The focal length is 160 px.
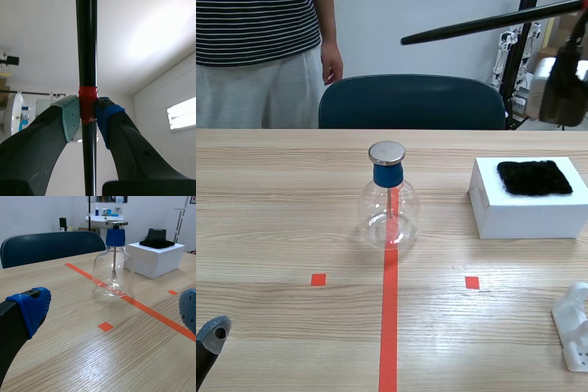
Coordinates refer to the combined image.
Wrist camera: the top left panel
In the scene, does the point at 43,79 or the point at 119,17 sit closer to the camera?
the point at 119,17

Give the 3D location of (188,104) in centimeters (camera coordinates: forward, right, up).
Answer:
(175.1, 101.1, -7.6)

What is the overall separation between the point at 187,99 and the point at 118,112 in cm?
194.9

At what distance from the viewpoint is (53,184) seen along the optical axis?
6.850 feet

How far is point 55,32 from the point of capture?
137.3 centimetres

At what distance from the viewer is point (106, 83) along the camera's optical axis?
2432mm

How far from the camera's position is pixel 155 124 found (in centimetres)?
228.8

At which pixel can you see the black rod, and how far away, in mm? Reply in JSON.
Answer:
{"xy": [86, 49], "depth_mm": 106}

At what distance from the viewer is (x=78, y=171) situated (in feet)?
7.282

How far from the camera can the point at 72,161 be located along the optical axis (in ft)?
7.342

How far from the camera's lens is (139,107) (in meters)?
2.713

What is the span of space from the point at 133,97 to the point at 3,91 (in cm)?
209.8

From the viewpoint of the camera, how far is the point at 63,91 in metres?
2.500

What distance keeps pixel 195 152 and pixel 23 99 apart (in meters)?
2.205

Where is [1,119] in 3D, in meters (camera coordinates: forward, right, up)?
(1.945, -1.163, -0.258)

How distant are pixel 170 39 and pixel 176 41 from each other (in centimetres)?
8.7

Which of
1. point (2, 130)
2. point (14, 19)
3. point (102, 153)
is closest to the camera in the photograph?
point (14, 19)

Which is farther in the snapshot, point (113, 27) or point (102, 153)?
point (102, 153)
